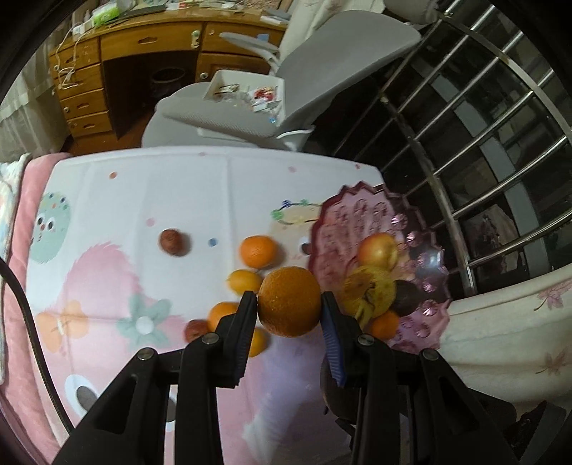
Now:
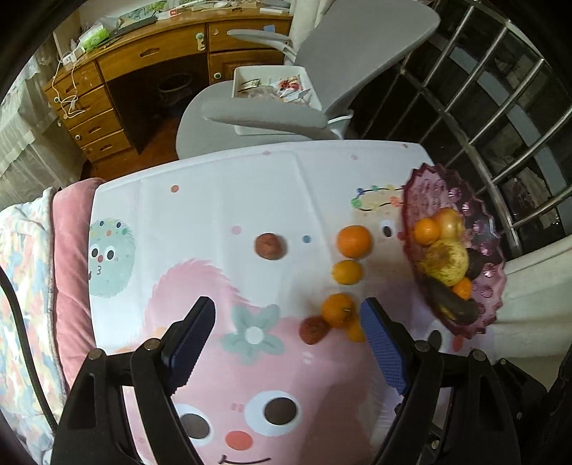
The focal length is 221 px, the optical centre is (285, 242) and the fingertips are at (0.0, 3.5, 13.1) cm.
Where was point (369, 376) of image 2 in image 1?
[258, 397]
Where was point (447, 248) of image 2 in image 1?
[368, 275]
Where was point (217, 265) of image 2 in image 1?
[126, 251]
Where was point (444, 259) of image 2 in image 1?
[363, 287]
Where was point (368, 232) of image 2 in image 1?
[277, 245]
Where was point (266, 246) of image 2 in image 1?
[166, 241]
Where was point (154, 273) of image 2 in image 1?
[78, 249]
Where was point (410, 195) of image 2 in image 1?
[335, 213]
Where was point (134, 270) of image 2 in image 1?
[64, 243]
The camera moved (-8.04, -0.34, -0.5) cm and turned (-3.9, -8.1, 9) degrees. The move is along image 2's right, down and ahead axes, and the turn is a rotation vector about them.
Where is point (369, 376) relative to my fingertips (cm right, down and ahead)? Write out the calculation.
Match in image 1: (258, 397)
Lens distortion: too large to triangulate
Estimated depth ≈ 23.2 cm
Right of the camera ≈ 10.9 cm
Down from the camera ≈ 17.3 cm
From the fingertips = (right, down, depth) − fingertips = (10.9, 17.3, 23.2) − (0.0, 3.5, 13.1) = (10.9, 13.8, 10.1) cm
Between the fingers? no
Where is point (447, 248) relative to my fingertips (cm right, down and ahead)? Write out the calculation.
Match in image 1: (368, 275)
Lens distortion: too large to triangulate
Estimated depth ≈ 23.4 cm
Right of the camera ≈ 21.4 cm
Down from the camera ≈ 0.7 cm
From the fingertips = (right, down, depth) − fingertips = (21.4, 0.7, 23.4) − (0.0, 3.5, 13.1) = (21.4, -2.8, 10.3) cm
Between the fingers? no
